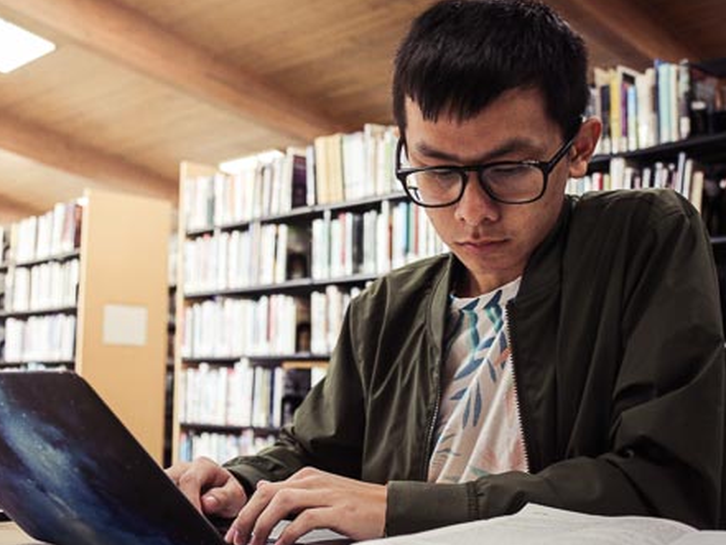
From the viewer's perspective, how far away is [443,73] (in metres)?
1.01

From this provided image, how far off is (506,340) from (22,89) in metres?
7.36

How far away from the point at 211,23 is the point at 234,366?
8.63 ft

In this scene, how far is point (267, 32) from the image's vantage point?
243 inches

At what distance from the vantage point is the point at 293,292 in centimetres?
458

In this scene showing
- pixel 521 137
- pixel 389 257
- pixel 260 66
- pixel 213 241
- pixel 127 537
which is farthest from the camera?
pixel 260 66

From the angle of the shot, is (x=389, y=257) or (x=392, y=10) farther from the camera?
(x=392, y=10)

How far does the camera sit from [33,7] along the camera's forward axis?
17.6ft

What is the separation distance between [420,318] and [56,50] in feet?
20.7

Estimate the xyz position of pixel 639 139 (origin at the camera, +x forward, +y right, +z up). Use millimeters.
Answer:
(3261, 1015, 490)

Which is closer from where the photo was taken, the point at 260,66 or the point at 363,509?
the point at 363,509

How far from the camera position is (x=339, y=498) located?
773 millimetres

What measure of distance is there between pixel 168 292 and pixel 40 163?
139 inches

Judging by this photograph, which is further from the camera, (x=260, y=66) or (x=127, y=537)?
(x=260, y=66)

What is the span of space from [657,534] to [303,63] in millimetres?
6280

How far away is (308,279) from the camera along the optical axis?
4.31 metres

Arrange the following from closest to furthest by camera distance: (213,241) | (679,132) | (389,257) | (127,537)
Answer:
(127,537)
(679,132)
(389,257)
(213,241)

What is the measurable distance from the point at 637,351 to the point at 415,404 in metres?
0.32

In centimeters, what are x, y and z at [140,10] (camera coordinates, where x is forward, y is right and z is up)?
(598, -154, 181)

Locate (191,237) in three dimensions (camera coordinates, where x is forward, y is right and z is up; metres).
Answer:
(5.12, -1.01, 0.20)

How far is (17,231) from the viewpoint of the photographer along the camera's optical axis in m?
6.39

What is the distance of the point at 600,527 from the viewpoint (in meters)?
0.62

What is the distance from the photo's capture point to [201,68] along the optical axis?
642cm
